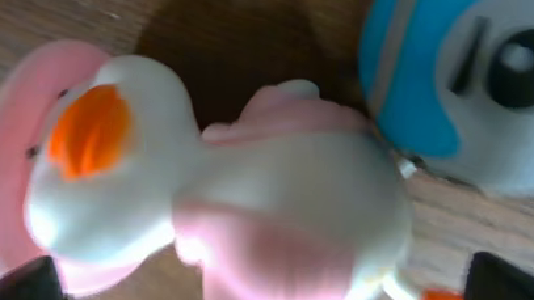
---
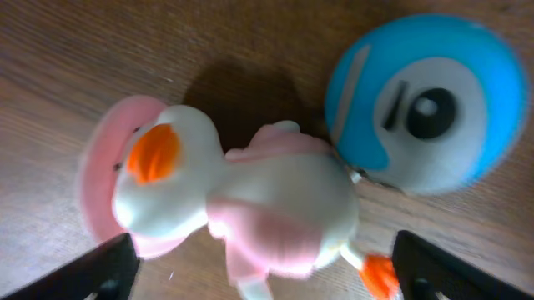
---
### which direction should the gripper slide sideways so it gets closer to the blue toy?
Right.

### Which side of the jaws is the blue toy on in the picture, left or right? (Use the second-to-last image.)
Right.

